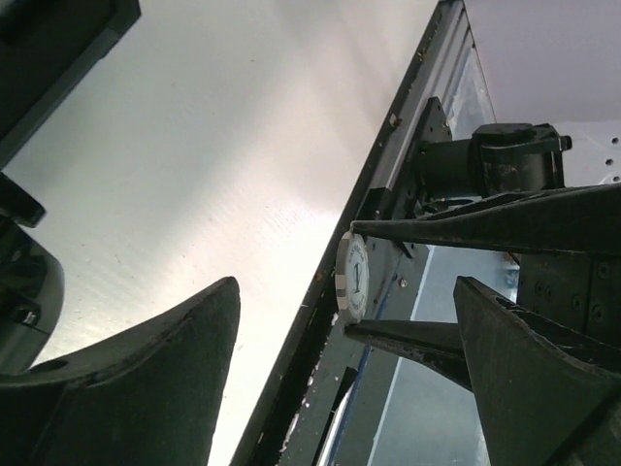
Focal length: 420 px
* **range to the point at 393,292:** 41.3 cm
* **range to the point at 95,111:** 20.3 cm
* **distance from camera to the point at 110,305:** 20.7 cm
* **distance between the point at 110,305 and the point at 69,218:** 4.4 cm
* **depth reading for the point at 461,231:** 14.1 cm
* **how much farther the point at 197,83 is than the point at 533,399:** 16.6 cm
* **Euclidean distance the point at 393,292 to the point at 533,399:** 33.7 cm
